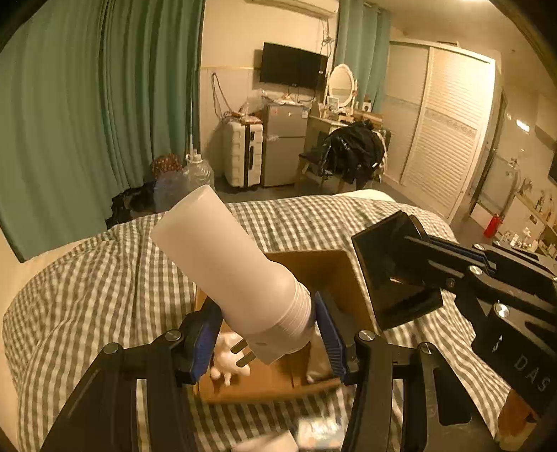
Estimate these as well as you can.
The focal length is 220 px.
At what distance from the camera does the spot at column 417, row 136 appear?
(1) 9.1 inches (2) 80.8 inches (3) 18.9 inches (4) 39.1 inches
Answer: 2
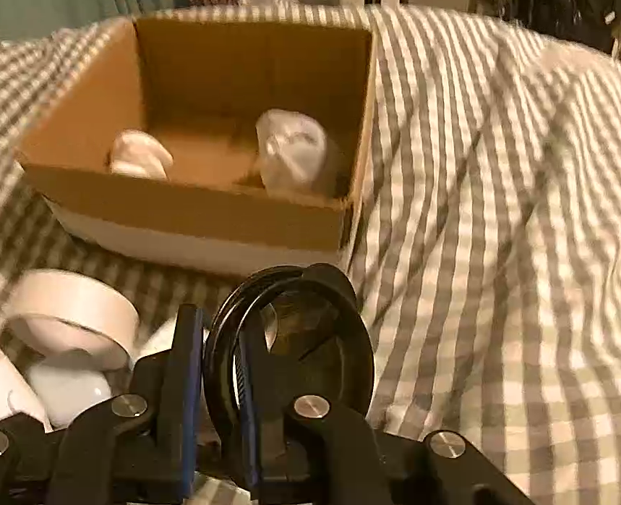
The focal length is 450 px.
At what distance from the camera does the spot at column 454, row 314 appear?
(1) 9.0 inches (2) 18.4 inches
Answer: 1
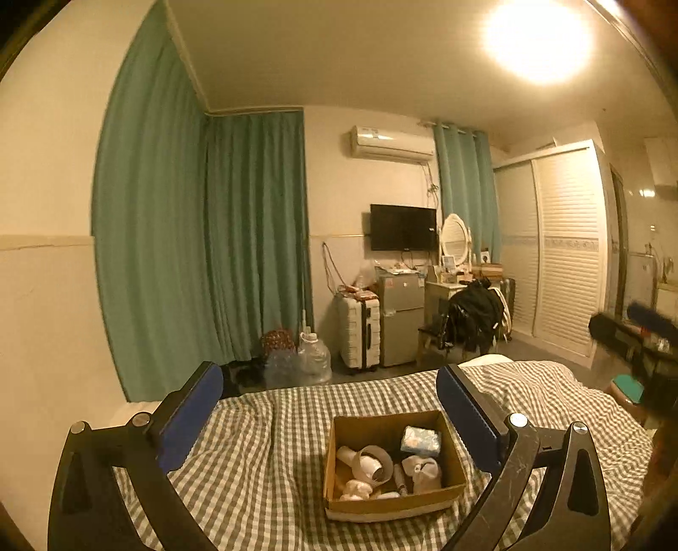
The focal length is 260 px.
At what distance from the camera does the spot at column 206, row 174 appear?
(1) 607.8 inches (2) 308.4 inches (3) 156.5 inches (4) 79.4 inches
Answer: 4
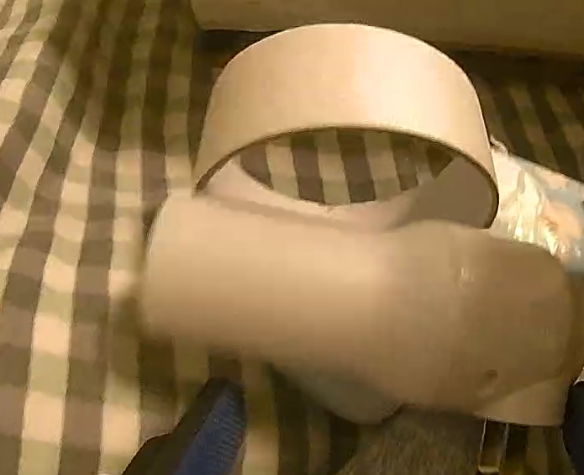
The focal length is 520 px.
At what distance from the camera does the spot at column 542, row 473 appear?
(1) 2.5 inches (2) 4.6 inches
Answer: 2
